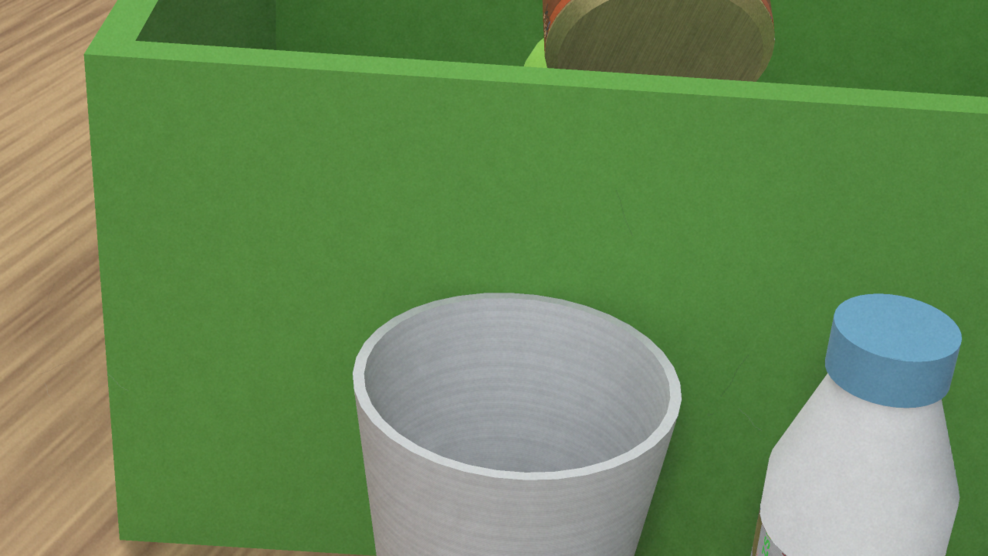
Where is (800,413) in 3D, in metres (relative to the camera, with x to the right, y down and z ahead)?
(0.077, 0.034, 0.399)

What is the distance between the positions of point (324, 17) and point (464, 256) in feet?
0.987

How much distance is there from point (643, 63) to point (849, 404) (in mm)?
171

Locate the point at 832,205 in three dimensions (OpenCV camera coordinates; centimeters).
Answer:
(9.6, -2.0, 45.3)

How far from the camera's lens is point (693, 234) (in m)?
0.458

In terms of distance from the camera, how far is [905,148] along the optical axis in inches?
17.44

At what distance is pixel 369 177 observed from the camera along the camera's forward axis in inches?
17.76

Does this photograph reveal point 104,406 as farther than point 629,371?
Yes

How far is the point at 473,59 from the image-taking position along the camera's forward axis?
2.435 feet

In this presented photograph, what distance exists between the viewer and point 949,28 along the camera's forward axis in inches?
28.73

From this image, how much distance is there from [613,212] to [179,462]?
16.1cm

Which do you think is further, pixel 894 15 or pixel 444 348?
pixel 894 15

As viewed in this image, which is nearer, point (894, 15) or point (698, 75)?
point (698, 75)

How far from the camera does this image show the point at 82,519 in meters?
0.528

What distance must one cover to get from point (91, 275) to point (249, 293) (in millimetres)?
212

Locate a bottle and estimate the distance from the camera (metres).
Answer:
(869, 441), 0.379 metres

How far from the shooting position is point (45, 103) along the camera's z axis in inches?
31.44

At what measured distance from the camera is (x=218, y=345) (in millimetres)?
481
